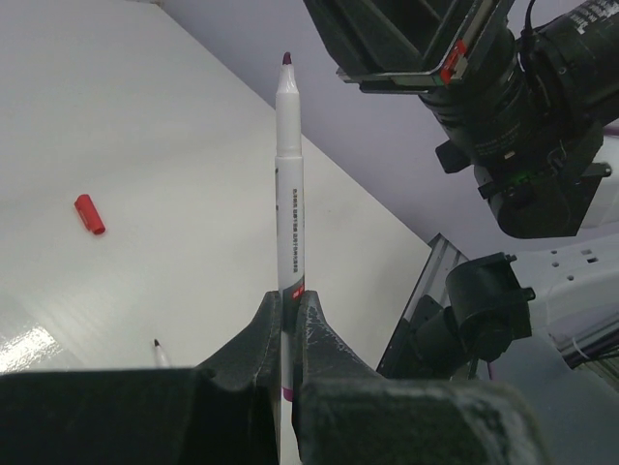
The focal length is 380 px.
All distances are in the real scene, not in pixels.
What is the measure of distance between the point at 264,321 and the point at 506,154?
0.724 feet

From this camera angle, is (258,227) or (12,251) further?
(258,227)

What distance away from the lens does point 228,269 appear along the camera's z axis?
0.39 metres

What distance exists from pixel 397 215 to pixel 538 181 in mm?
479

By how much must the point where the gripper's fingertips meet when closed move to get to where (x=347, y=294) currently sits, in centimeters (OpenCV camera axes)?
(4.9, 4.7, 32.1)

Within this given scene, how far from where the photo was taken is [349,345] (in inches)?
16.31

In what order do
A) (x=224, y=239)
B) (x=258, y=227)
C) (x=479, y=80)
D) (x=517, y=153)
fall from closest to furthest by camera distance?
(x=479, y=80), (x=517, y=153), (x=224, y=239), (x=258, y=227)

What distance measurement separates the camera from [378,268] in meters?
0.54

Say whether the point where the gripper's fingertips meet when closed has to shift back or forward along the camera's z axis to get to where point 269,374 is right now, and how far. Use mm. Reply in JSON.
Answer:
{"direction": "back", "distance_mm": 73}

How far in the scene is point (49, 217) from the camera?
1.070 feet

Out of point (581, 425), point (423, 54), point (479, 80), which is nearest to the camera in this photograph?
point (423, 54)

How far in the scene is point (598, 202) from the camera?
0.27 meters

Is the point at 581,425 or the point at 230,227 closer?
the point at 230,227

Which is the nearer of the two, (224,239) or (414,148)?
(224,239)

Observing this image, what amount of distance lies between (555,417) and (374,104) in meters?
0.56

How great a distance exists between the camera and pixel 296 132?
0.424 ft

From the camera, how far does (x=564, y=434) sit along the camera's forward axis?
519 mm

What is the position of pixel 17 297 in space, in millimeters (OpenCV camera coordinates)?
(-217, 45, 272)

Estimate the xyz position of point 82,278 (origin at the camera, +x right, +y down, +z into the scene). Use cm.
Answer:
(-19.0, 3.5, 30.6)

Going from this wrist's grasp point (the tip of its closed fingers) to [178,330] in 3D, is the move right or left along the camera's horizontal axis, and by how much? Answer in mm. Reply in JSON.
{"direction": "left", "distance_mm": 108}

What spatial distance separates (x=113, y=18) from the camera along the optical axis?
0.61 m

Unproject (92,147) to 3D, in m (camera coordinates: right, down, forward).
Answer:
(-0.241, -0.095, 0.404)

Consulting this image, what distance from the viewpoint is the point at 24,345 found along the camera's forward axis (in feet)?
0.84

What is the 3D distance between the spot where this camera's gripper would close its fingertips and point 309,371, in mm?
73

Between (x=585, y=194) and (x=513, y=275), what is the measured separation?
13.3 cm

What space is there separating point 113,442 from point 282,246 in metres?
0.11

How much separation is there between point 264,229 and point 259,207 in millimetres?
36
